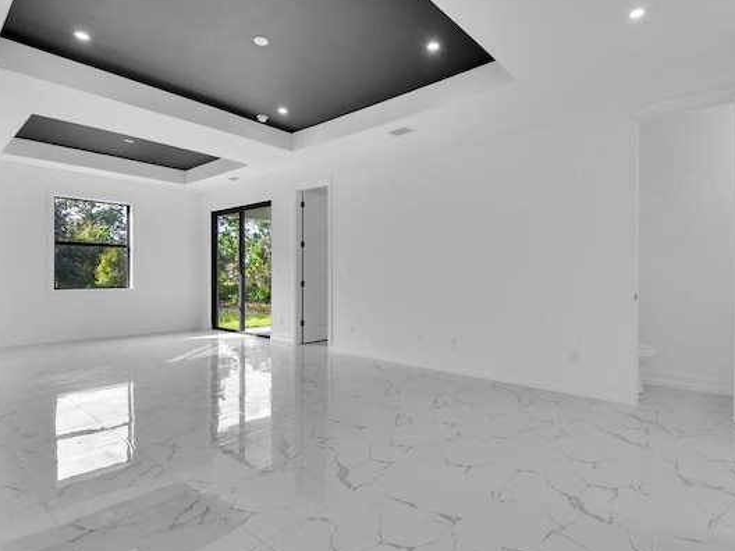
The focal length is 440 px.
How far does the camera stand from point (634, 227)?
11.9 ft

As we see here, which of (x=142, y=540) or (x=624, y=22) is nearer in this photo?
(x=142, y=540)

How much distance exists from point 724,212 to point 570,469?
316cm

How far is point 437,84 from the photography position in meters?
3.76

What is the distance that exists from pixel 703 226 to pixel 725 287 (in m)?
0.60

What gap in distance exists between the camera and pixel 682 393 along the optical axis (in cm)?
388

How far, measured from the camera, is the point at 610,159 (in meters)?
3.77

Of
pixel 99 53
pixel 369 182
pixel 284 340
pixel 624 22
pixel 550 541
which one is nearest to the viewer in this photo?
pixel 550 541

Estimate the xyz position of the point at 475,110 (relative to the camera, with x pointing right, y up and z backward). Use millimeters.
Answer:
(931, 1413, -3769)

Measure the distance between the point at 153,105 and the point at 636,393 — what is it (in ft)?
16.0

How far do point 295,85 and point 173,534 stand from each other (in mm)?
3487

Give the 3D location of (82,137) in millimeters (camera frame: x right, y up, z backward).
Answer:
(-3594, 1753, -5765)

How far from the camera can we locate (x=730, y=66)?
2.91 m

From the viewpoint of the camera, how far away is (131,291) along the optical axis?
7.58 m

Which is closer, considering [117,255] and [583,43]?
[583,43]

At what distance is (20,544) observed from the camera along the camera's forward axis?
179 centimetres

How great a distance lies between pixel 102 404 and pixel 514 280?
3.85 m

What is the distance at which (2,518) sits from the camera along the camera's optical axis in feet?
6.50

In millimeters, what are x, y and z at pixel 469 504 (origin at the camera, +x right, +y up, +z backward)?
(482, -1072, -2041)

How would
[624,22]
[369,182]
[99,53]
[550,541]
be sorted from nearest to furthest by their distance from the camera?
1. [550,541]
2. [624,22]
3. [99,53]
4. [369,182]

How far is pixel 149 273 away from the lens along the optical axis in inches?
307

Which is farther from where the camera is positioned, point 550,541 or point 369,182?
point 369,182

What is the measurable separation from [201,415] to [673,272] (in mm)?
4451
